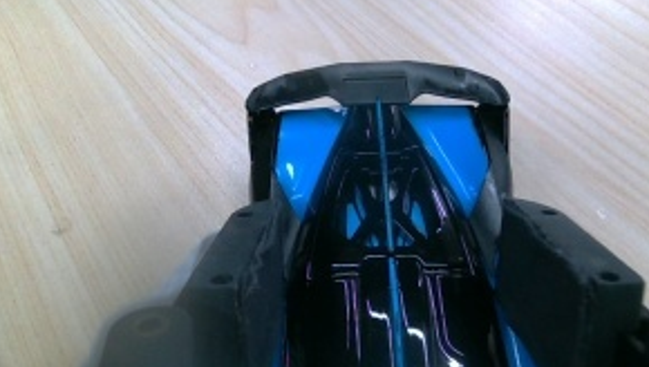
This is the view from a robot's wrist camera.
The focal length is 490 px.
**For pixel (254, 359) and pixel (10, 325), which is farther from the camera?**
pixel (10, 325)

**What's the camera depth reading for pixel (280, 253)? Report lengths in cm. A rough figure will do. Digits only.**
9

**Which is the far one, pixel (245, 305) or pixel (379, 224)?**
pixel (379, 224)

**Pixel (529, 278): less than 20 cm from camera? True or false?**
true

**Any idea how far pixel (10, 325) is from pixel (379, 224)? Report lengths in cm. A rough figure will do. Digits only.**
11

